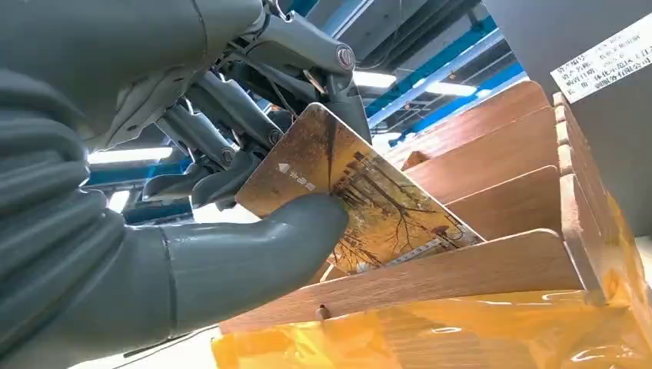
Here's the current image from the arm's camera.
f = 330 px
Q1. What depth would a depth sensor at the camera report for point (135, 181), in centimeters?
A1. 402.3

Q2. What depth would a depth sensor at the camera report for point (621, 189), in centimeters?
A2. 24.5

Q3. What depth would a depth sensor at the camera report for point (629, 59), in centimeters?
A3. 21.6

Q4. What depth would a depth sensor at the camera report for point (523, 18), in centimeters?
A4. 23.6

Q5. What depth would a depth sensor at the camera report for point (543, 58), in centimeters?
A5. 24.0

